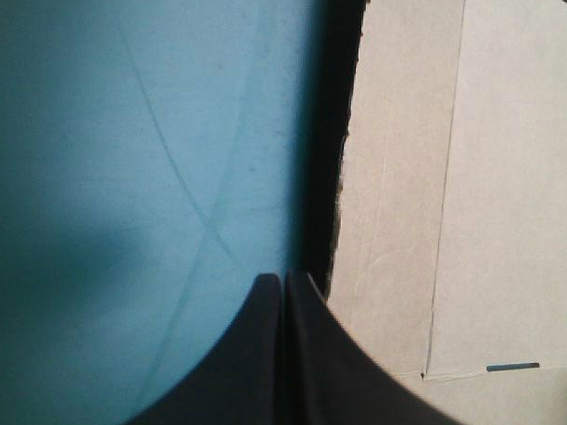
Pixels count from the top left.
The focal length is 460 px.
Input: What is the distance between the camera and pixel (207,79)? Round it.
Output: I'd estimate 20 cm.
Input: What is the distance between the camera and pixel (265,182)? Round it.
Output: I'd estimate 22 cm.
Input: What is the distance between the camera and pixel (449,147)? Round it.
Output: I'd estimate 28 cm.
Input: What is the distance between the camera and pixel (184,147)? Round it.
Output: I'd estimate 20 cm.
